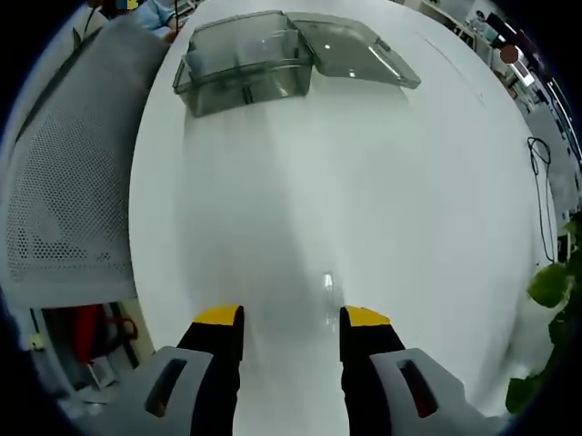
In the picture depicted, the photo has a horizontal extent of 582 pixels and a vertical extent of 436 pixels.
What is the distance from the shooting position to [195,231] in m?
0.131

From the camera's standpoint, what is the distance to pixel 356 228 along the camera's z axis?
0.132m

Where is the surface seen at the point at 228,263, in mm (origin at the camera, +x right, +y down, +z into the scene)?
(-44, 29, 127)

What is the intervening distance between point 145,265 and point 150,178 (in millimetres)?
78

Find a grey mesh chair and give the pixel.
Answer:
(64, 182)

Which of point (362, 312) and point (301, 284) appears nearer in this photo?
point (362, 312)

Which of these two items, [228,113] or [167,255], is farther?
[228,113]

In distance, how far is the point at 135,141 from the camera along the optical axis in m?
0.148

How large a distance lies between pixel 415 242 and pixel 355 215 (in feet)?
0.186

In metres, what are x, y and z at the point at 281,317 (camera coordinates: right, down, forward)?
(-0.007, 0.066, 0.121)

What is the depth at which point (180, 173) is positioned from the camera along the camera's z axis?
5.48 inches

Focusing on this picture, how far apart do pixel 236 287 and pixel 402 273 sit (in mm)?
123

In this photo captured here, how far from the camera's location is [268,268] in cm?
12.7

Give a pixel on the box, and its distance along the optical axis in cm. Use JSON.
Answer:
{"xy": [244, 65], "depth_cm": 10.3}

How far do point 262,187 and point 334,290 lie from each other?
89mm

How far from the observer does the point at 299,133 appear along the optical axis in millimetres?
145

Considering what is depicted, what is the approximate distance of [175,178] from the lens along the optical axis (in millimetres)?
138

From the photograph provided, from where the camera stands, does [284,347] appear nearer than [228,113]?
Yes

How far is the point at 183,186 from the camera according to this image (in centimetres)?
13.7
